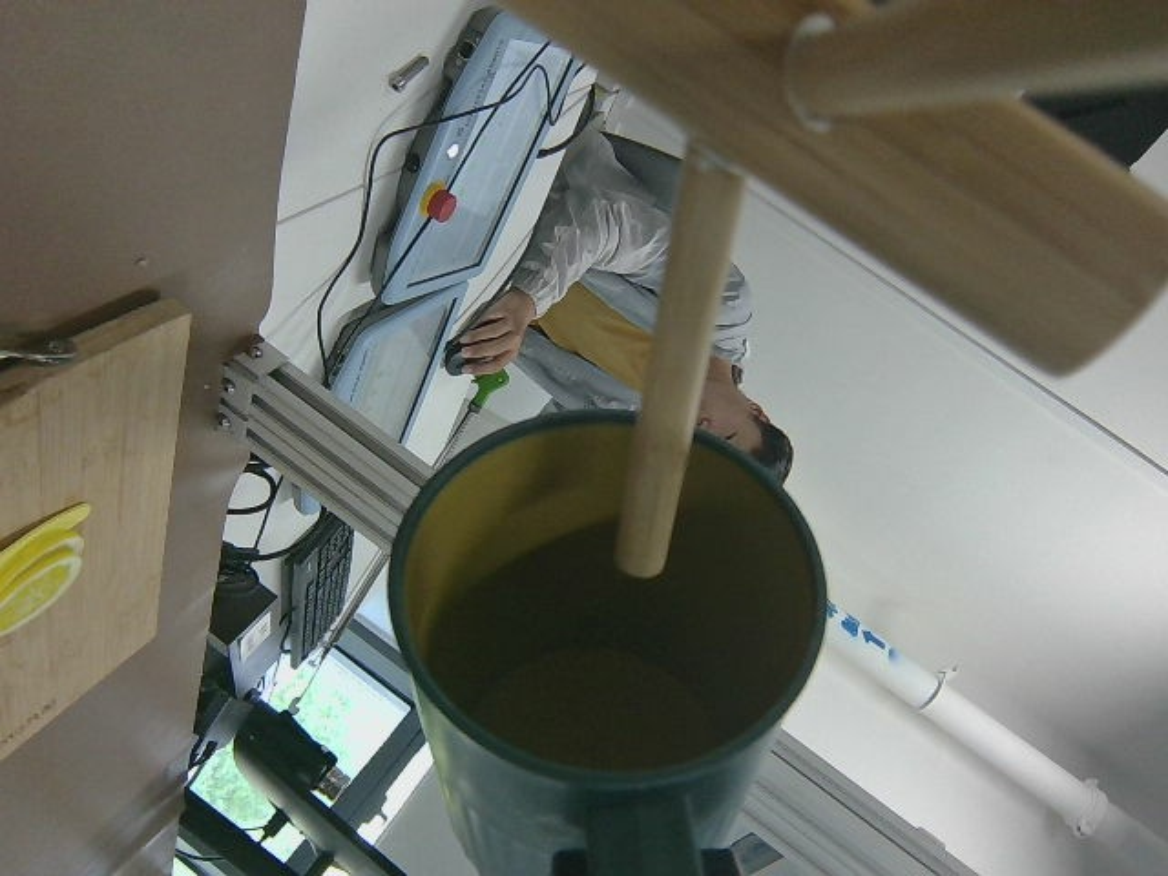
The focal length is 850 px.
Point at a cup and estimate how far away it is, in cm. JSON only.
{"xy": [603, 707], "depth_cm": 20.9}
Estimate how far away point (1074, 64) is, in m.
0.063
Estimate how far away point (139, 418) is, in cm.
44.6
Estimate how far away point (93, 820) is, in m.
0.837
